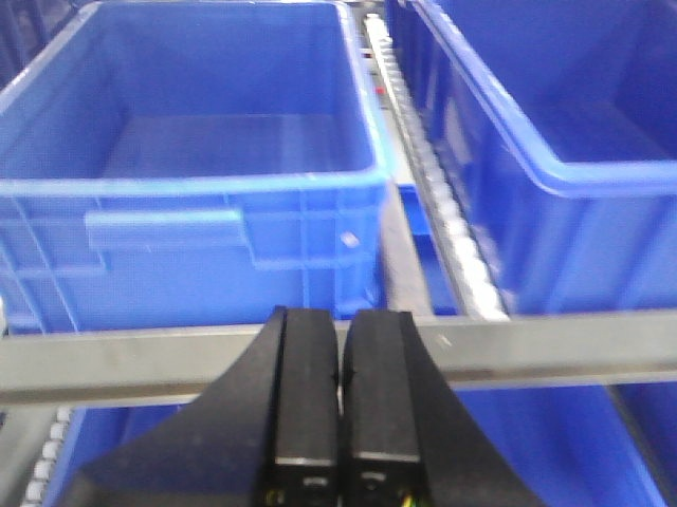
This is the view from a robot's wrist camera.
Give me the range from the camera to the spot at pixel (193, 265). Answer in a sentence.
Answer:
The camera sees the spot at pixel (193, 265) at a depth of 39.4 cm.
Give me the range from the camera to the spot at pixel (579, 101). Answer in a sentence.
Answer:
The camera sees the spot at pixel (579, 101) at a depth of 83.4 cm.
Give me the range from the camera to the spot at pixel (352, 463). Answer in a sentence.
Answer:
The camera sees the spot at pixel (352, 463) at a depth of 7.9 cm.
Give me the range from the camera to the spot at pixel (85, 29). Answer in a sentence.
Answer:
The camera sees the spot at pixel (85, 29) at a depth of 60.0 cm.
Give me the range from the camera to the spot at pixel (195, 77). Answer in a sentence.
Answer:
The camera sees the spot at pixel (195, 77) at a depth of 72.2 cm.
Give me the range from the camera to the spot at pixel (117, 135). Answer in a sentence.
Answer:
The camera sees the spot at pixel (117, 135) at a depth of 69.7 cm.
